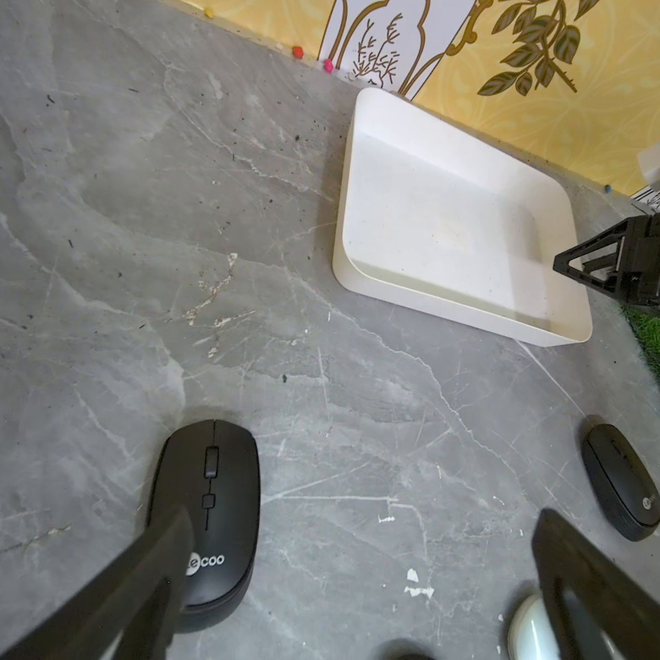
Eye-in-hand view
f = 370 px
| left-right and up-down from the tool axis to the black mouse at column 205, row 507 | Left by 8 centimetres, down by 8 centimetres. |
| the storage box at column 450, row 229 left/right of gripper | Right. |
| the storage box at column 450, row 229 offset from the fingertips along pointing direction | 33 centimetres. |
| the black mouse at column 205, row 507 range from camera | 20 centimetres. |
